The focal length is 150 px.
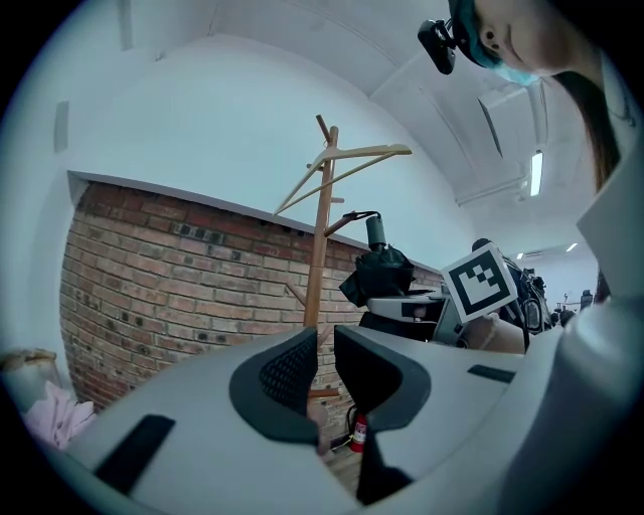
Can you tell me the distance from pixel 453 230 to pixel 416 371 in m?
2.489

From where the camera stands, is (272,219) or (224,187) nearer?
(224,187)

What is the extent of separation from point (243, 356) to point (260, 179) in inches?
24.99

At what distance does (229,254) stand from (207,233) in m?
0.132

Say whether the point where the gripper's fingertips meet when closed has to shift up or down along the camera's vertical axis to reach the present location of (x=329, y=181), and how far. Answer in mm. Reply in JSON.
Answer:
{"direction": "up", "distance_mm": 236}

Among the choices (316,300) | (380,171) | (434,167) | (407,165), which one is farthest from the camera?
(434,167)

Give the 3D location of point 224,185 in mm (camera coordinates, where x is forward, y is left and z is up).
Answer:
(473, 362, 257)

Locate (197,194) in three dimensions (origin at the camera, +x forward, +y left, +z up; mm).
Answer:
(429, 447, 217)

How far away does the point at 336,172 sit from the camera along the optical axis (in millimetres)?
755

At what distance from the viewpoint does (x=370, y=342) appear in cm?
7.9

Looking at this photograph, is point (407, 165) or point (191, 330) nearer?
point (191, 330)

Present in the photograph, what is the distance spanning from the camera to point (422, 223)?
1.194m

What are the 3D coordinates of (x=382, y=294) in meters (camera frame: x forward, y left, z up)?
(0.229, -0.095, -0.062)

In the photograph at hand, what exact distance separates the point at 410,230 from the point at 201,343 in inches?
54.99

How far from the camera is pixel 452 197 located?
206.1 cm

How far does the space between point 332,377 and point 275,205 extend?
3.039 ft

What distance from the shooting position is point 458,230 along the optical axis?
1.918 metres

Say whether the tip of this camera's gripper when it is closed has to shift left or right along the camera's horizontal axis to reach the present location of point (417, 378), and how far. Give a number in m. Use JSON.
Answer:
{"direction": "right", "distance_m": 0.030}

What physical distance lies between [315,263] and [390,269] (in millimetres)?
176

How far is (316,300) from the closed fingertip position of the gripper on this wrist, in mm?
228

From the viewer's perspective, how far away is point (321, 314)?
0.740 metres

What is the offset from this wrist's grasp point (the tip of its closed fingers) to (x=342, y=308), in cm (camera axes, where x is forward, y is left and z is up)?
(69.6, -9.8, -23.9)

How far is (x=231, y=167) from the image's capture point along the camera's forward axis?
49.0cm

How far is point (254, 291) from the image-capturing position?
606 mm

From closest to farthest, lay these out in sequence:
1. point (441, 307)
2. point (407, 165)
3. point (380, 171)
1. point (441, 307)
2. point (380, 171)
3. point (407, 165)

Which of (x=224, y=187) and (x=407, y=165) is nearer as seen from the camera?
(x=224, y=187)

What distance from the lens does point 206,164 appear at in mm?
440
